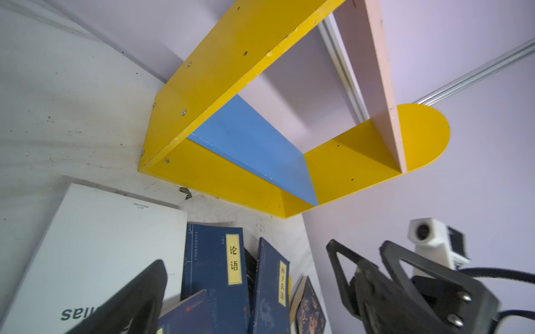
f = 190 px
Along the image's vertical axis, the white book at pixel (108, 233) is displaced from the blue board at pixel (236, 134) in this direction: down.
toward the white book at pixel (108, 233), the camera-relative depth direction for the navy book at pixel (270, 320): closer
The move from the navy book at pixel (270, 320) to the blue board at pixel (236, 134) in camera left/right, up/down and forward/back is 2.8 inches to the left, 14.2 inches up and 0.3 inches forward.
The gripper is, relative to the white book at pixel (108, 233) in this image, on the right.
